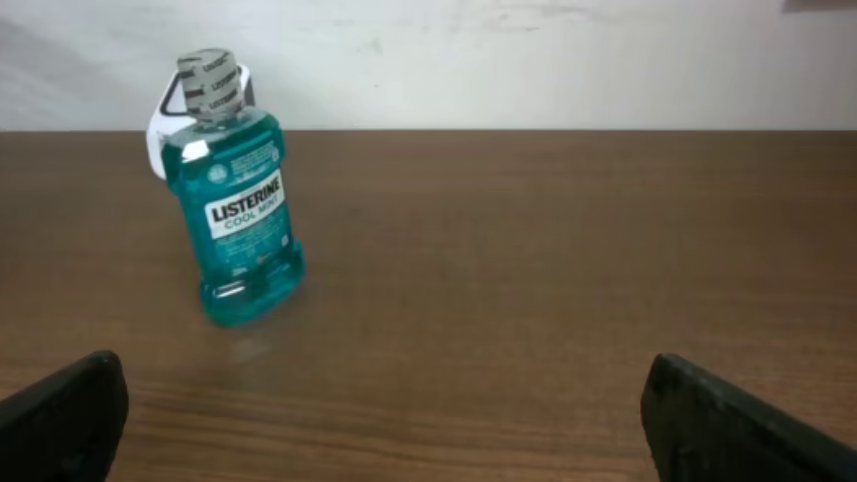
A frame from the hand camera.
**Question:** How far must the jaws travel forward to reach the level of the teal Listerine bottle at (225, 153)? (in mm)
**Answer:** 222

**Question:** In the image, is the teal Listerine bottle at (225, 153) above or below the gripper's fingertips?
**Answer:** above

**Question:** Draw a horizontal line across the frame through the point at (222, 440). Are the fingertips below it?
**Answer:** no

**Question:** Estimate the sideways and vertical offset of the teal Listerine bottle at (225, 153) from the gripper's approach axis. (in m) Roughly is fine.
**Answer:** left: 0.09, down: 0.04

